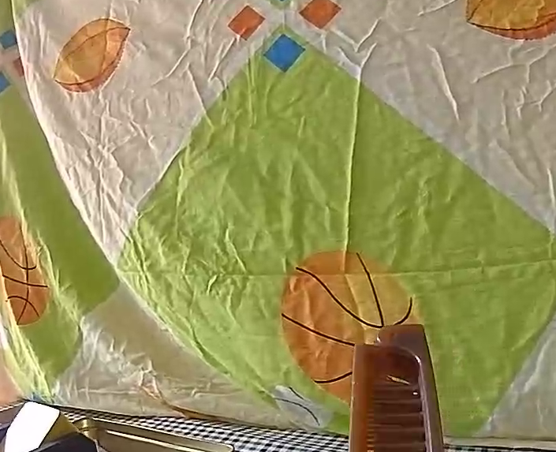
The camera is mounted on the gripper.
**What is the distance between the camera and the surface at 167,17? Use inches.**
23.6 in.

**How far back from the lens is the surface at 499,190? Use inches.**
17.1 in.

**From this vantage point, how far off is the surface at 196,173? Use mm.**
550 mm.

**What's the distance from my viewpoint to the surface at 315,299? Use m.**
0.487 m.

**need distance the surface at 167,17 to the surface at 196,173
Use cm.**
23.5 cm.

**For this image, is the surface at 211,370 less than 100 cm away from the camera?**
Yes.

